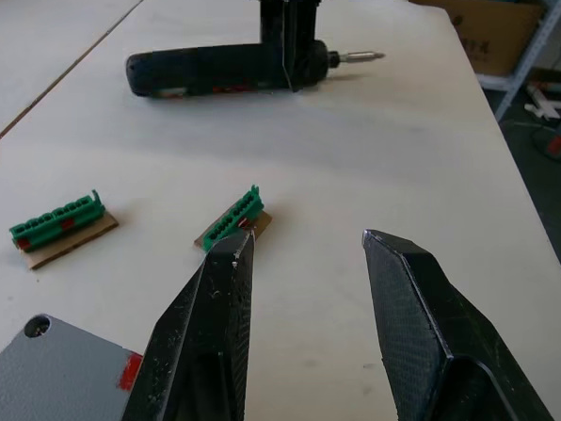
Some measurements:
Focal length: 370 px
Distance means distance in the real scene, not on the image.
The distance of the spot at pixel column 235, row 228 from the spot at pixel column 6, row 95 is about 21.9 centimeters.
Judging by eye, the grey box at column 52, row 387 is 10.7 centimeters from the camera.
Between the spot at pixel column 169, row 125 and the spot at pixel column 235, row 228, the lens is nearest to the spot at pixel column 235, row 228.
